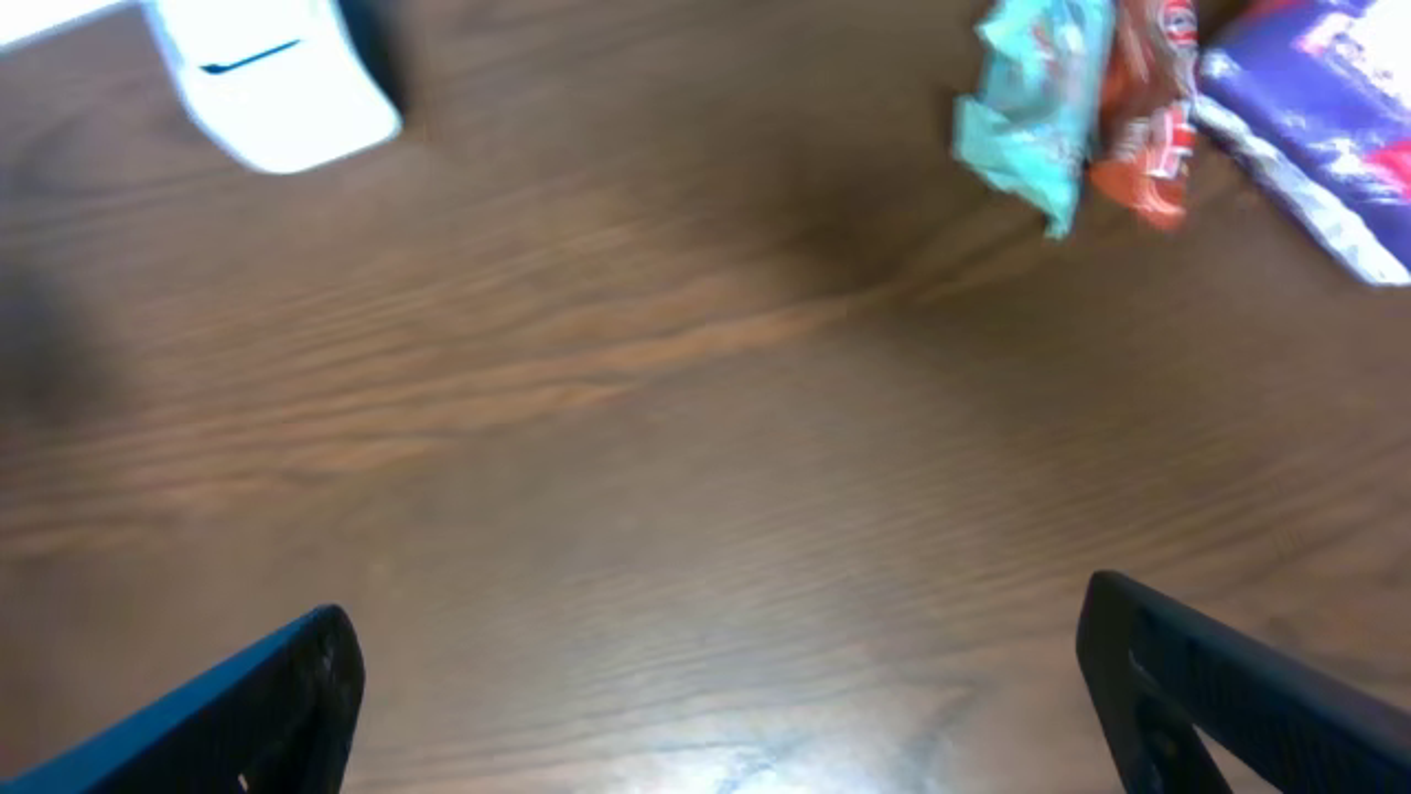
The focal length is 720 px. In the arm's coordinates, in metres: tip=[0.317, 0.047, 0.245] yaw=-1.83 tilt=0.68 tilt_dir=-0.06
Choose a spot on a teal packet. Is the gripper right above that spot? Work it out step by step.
Teal packet: at (1026, 120)
Spot straight below the gripper: (781, 590)
Gap right in the image ≈ 0.114 m
Gap up in the image ≈ 0.206 m
Image right, in the arm's axes = (cos(yaw), sin(yaw)) = (cos(-1.83), sin(-1.83)) = (-0.256, -0.967)
Image up, in the arm's axes = (-sin(yaw), cos(yaw)) = (0.967, -0.256)
Move = gap right * image right + gap up * image up = 0.114 * (-0.256, -0.967) + 0.206 * (0.967, -0.256) = (0.170, -0.163) m
Goal = tip + move = (0.317, 0.047) + (0.170, -0.163) = (0.487, -0.116) m
Distance to move = sqrt(0.170^2 + (-0.163)^2) = 0.236 m
Lined up (within 0.02 m)? 0.236 >= 0.02, so no
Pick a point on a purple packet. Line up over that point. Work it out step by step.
Purple packet: at (1306, 69)
Spot straight below the gripper: (781, 590)
Gap right in the image ≈ 0.214 m
Gap up in the image ≈ 0.206 m
Image right, in the arm's axes = (cos(yaw), sin(yaw)) = (cos(-1.83), sin(-1.83)) = (-0.256, -0.967)
Image up, in the arm's axes = (-sin(yaw), cos(yaw)) = (0.967, -0.256)
Move = gap right * image right + gap up * image up = 0.214 * (-0.256, -0.967) + 0.206 * (0.967, -0.256) = (0.144, -0.260) m
Goal = tip + move = (0.317, 0.047) + (0.144, -0.260) = (0.461, -0.213) m
Distance to move = sqrt(0.144^2 + (-0.260)^2) = 0.297 m
Already lined up (within 0.02 m)? 0.297 >= 0.02, so no
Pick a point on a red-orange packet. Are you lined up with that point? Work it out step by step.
Red-orange packet: at (1138, 173)
Spot straight below the gripper: (781, 590)
Gap right in the image ≈ 0.161 m
Gap up in the image ≈ 0.181 m
Image right, in the arm's axes = (cos(yaw), sin(yaw)) = (cos(-1.83), sin(-1.83)) = (-0.256, -0.967)
Image up, in the arm's axes = (-sin(yaw), cos(yaw)) = (0.967, -0.256)
Move = gap right * image right + gap up * image up = 0.161 * (-0.256, -0.967) + 0.181 * (0.967, -0.256) = (0.134, -0.202) m
Goal = tip + move = (0.317, 0.047) + (0.134, -0.202) = (0.451, -0.155) m
Distance to move = sqrt(0.134^2 + (-0.202)^2) = 0.242 m
Lined up (within 0.02 m)? 0.242 >= 0.02, so no
